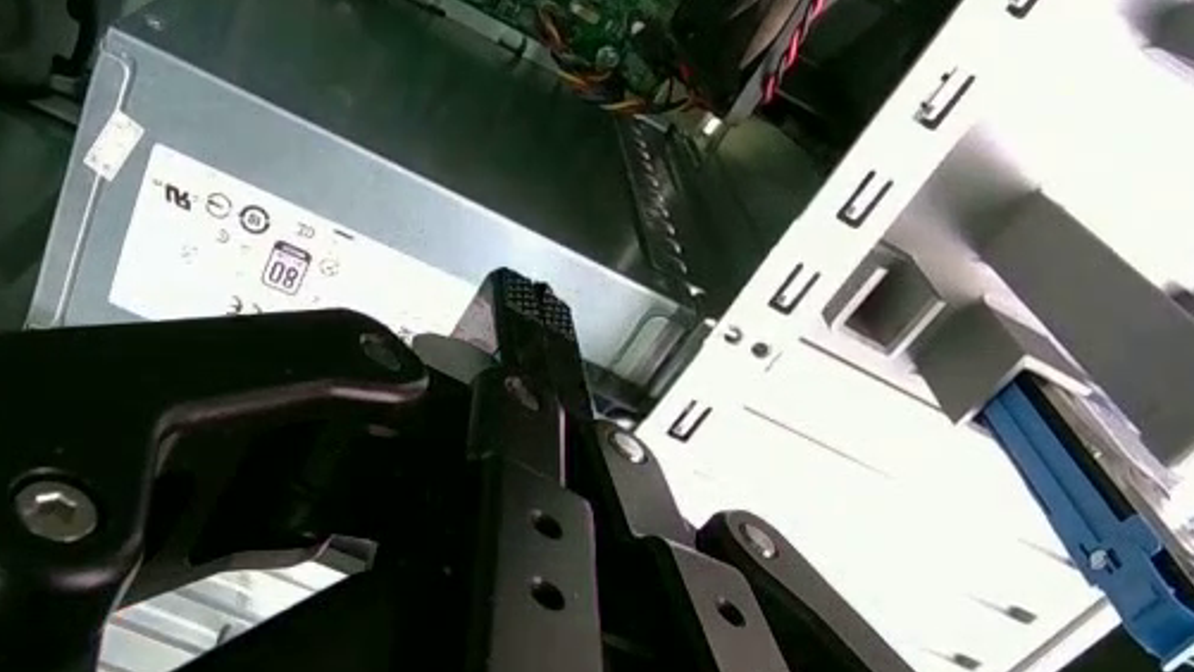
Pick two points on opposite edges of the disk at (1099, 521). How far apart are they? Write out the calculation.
True size ≈ 2.1 cm
Edge pixels: (1065, 547), (1122, 504)
Apparent size = √((1122 − 1065)² + (547 − 504)²) = 71 px
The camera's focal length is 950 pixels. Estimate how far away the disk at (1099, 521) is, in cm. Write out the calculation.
Depth = focal length × true size ÷ apparent size = 950 × 2.1 ÷ 71 = 28.1 cm
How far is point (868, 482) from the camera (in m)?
0.432
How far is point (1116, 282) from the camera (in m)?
0.295
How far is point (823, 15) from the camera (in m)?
0.178
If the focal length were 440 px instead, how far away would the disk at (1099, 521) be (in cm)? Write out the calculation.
Depth = focal length × true size ÷ apparent size = 440 × 2.1 ÷ 71 = 13.0 cm
